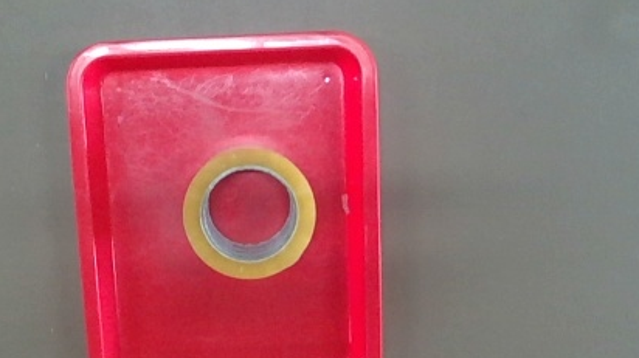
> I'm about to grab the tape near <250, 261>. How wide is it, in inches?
Approximately 4.4 inches.
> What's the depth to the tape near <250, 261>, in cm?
Approximately 51.3 centimetres.
